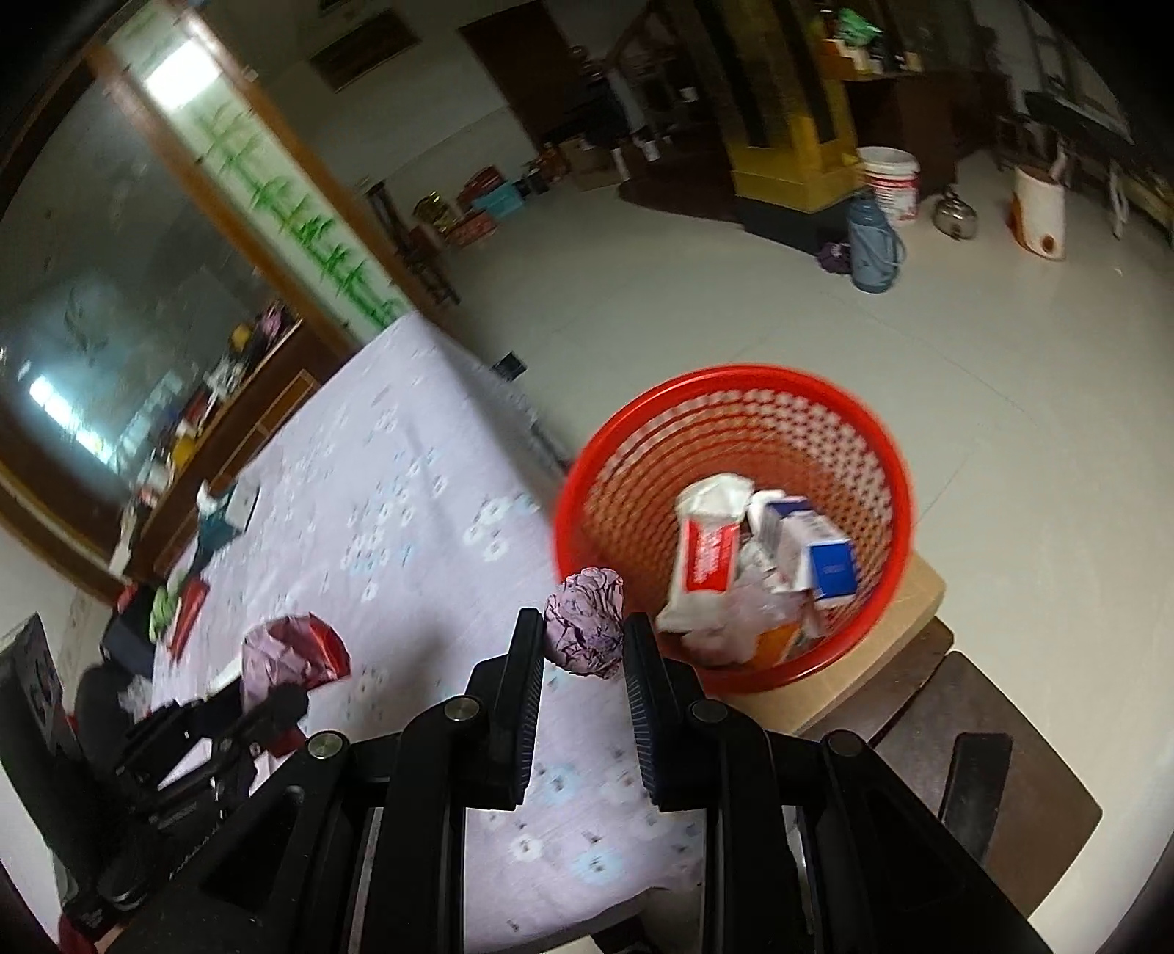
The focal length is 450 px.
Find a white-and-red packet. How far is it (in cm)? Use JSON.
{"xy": [704, 558], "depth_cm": 33.0}
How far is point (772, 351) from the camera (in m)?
1.33
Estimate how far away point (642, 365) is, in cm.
155.9
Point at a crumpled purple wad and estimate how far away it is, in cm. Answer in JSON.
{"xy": [588, 620], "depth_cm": 11.9}
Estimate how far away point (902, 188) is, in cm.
121.6
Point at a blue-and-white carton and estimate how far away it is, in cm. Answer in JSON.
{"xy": [814, 550], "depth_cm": 25.1}
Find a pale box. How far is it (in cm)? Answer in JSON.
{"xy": [866, 661], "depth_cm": 30.3}
